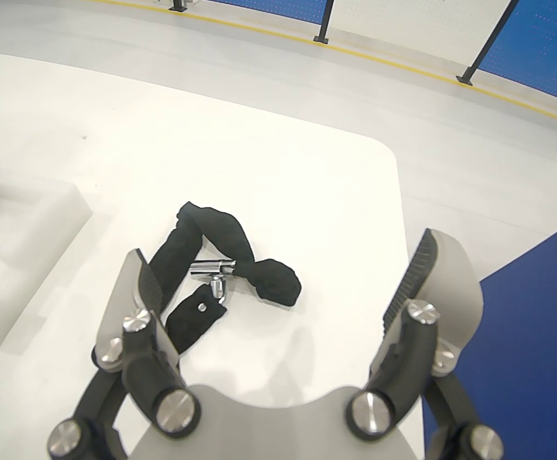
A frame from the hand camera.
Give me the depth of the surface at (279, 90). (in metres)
Depth: 1.878 m.
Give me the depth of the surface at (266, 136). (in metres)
Depth: 0.436 m.
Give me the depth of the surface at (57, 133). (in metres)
Depth: 0.360 m.
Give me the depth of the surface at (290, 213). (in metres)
Depth: 0.347 m.
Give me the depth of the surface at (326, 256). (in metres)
Depth: 0.317 m.
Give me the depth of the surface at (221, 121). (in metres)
Depth: 0.438 m.
